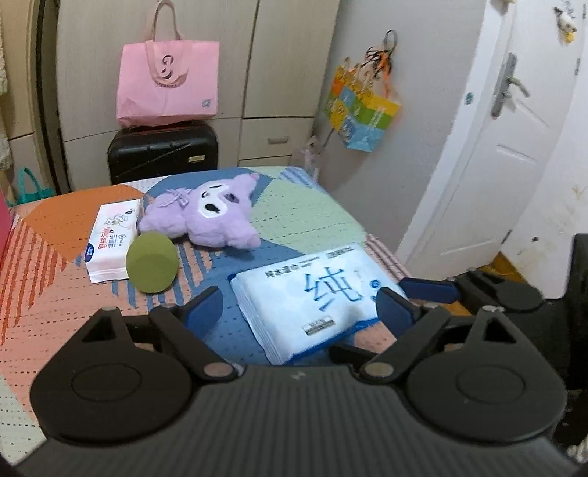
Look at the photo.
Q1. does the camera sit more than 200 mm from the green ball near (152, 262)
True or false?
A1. false

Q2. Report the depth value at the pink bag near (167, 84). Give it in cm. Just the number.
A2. 66.4

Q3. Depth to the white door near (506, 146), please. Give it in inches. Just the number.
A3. 28.6

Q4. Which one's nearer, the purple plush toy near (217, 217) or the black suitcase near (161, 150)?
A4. purple plush toy

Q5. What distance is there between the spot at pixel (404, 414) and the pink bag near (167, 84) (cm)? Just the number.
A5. 86.7

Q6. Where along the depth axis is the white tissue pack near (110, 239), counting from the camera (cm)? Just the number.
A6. 18.4

